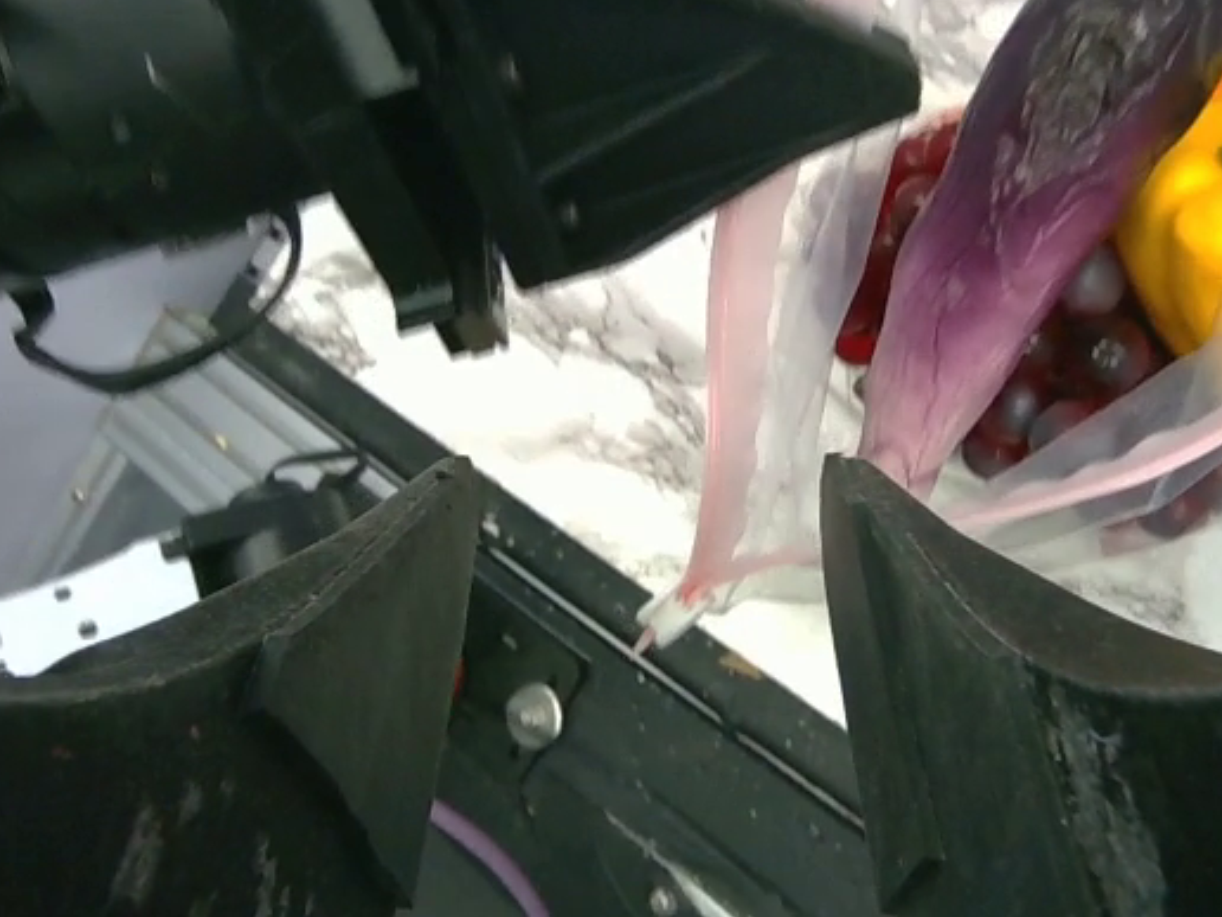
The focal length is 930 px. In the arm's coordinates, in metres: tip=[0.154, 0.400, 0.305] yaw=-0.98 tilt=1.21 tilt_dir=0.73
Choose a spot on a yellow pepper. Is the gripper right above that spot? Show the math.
Yellow pepper: pixel (1206, 219)
Going straight down, the gripper lands at: (924, 596)
Gap right in the picture ≈ 0.099 m
Gap up in the picture ≈ 0.063 m
Picture right, in the arm's axes = (cos(yaw), sin(yaw)) = (cos(-0.98), sin(-0.98)) = (0.557, -0.830)
Picture up, in the arm's axes = (-sin(yaw), cos(yaw)) = (0.830, 0.557)
Move = gap right × picture right + gap up × picture up = 0.099 × (0.557, -0.830) + 0.063 × (0.830, 0.557) = (0.107, -0.047) m
New position = tip + move = (0.154, 0.400) + (0.107, -0.047) = (0.261, 0.353) m
Distance to move = √(0.107² + (-0.047)²) = 0.117 m
Lined up (within 0.02 m)? 0.117 ≥ 0.02, so no
